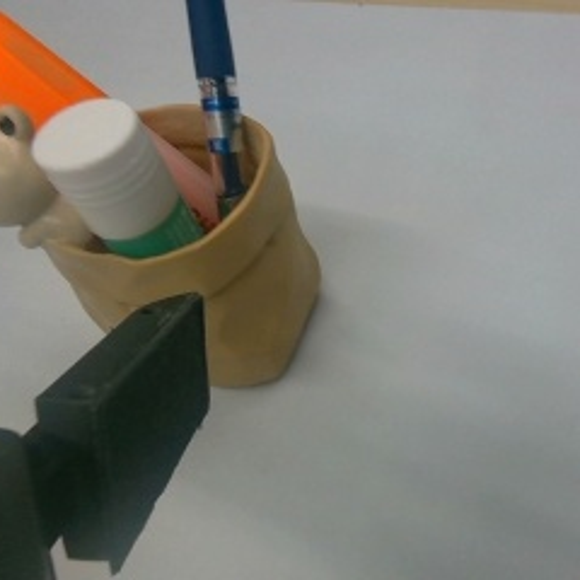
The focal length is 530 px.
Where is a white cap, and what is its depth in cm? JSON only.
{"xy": [107, 163], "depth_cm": 11.9}
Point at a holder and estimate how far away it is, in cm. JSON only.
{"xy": [223, 291], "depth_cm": 15.0}
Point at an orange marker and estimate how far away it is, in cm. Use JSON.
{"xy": [27, 73], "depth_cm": 14.4}
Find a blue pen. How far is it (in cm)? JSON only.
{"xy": [216, 85], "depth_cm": 15.3}
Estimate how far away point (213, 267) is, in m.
0.142
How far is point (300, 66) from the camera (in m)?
0.320
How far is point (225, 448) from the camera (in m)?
0.183
